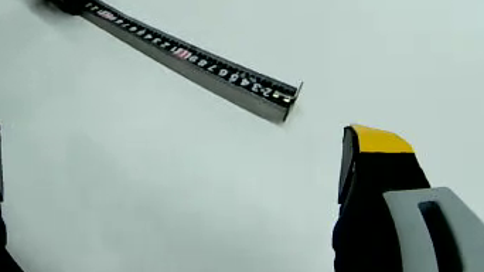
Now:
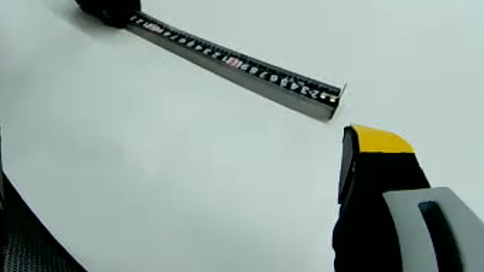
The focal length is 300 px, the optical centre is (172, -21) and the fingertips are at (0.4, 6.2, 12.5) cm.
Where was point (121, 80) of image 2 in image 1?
[74, 67]
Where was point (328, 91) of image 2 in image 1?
[283, 90]
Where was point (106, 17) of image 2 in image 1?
[61, 3]
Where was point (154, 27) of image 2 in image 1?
[108, 14]
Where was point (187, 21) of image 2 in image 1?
[143, 11]
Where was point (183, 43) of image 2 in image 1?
[134, 31]
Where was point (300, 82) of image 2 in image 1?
[252, 79]
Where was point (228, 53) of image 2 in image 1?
[178, 43]
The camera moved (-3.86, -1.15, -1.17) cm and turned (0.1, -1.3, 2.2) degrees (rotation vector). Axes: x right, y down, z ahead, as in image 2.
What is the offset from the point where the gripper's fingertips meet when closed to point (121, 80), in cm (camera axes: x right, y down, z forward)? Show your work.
Match in image 1: (74, 67)
Lens distortion: too large to triangulate
Depth: about 27.1 cm
Right of the camera: about -4.8 cm
Down from the camera: about 9.5 cm
Offset = (right, down, depth) - fingertips = (-4.8, 9.5, 27.1) - (0.4, 6.2, 12.5) = (-5.2, 3.3, 14.6) cm
Would closing now pinch that exact spot? no
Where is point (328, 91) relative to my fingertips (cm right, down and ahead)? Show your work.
Match in image 1: (283, 90)
Lens distortion: too large to triangulate
Depth: about 21.4 cm
Right of the camera: about 13.1 cm
Down from the camera: about 9.3 cm
Offset = (right, down, depth) - fingertips = (13.1, 9.3, 21.4) - (0.4, 6.2, 12.5) = (12.7, 3.1, 8.9) cm
Would closing now pinch that exact spot? no
